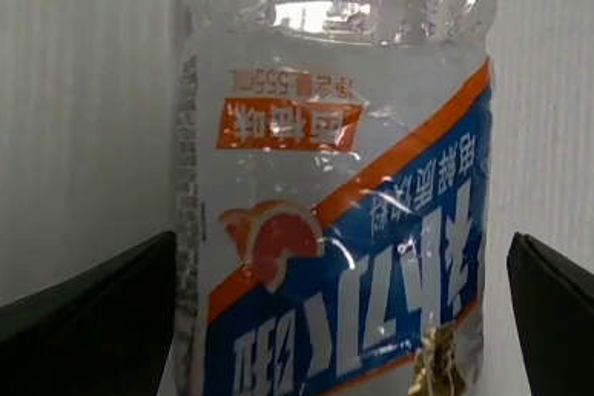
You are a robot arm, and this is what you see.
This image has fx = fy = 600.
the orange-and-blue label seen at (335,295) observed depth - 0.10m
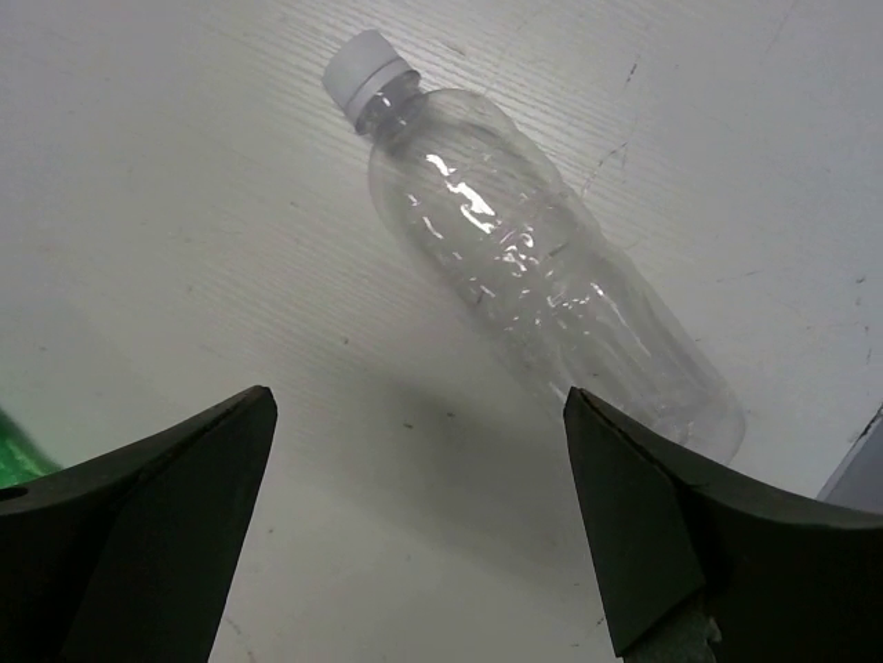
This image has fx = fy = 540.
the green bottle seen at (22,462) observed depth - 0.30m
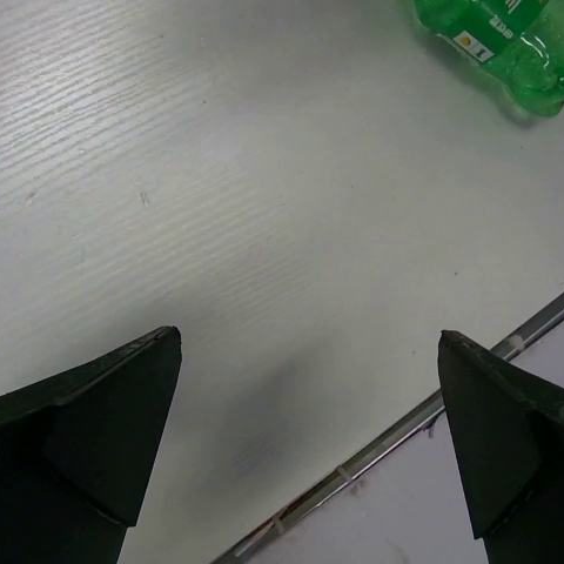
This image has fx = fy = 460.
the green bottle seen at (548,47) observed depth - 0.25m
